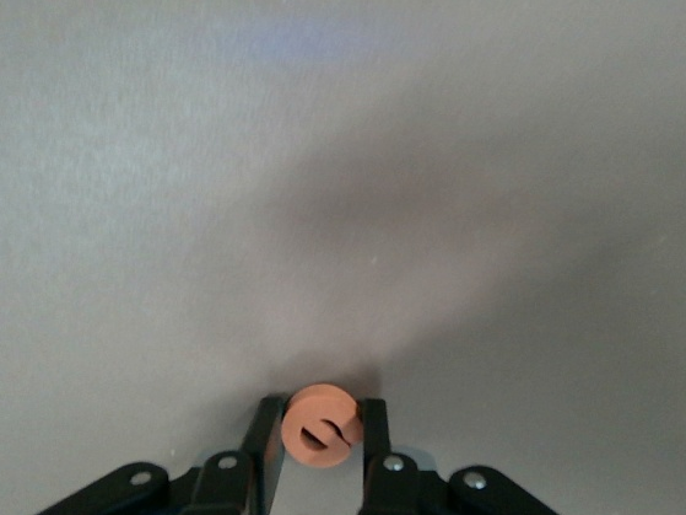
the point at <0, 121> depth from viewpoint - 14.3 cm.
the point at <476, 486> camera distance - 10.6 cm.
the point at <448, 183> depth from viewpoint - 14.7 cm.
